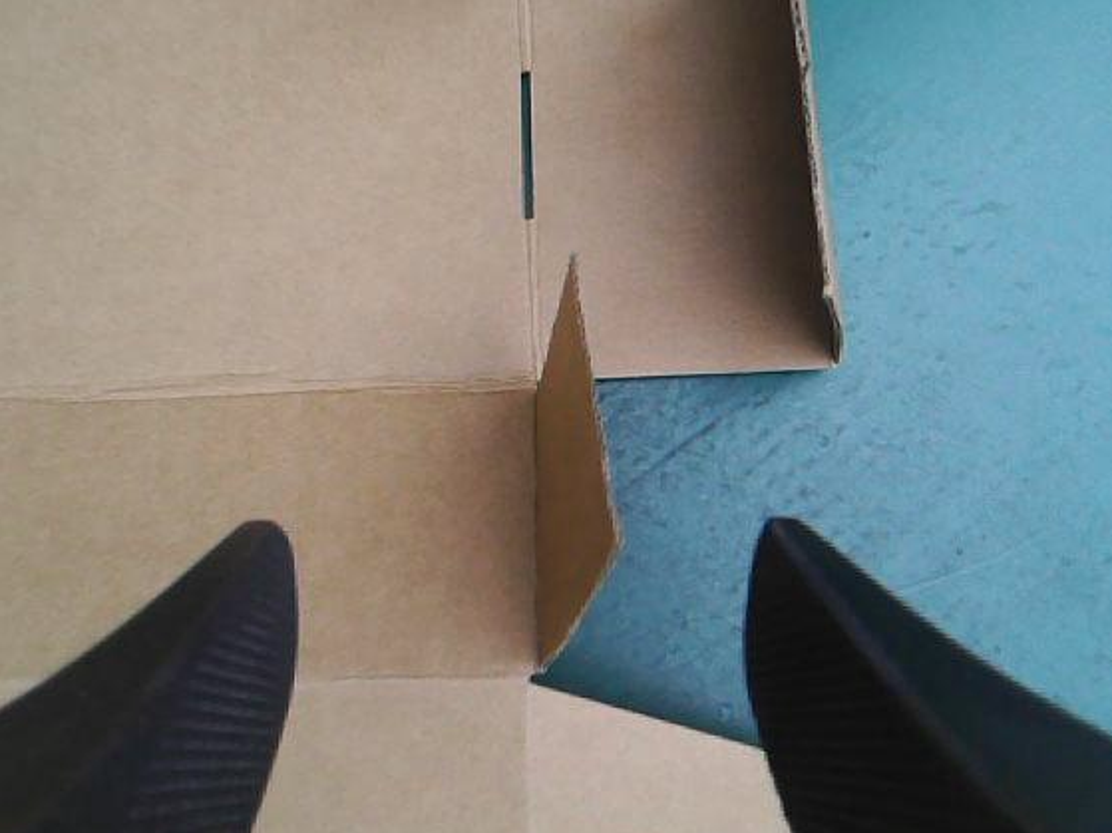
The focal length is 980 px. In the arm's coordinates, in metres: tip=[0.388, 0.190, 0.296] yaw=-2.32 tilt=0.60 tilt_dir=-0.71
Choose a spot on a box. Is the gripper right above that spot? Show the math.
Box: at (241, 183)
Going straight down, the gripper lands at: (516, 578)
Offset right in the image ≈ -0.103 m
Offset up in the image ≈ 0.138 m
Image right, in the arm's axes = (cos(yaw), sin(yaw)) = (cos(-2.32), sin(-2.32)) = (-0.681, -0.732)
Image up, in the arm's axes = (-sin(yaw), cos(yaw)) = (0.732, -0.681)
Move = offset right × image right + offset up × image up = -0.103 × (-0.681, -0.732) + 0.138 × (0.732, -0.681) = (0.171, -0.019) m
New position = tip + move = (0.388, 0.190) + (0.171, -0.019) = (0.559, 0.171) m
Length of the move = √(0.171² + (-0.019)²) = 0.172 m
Lined up (within 0.02 m)? 0.172 ≥ 0.02, so no
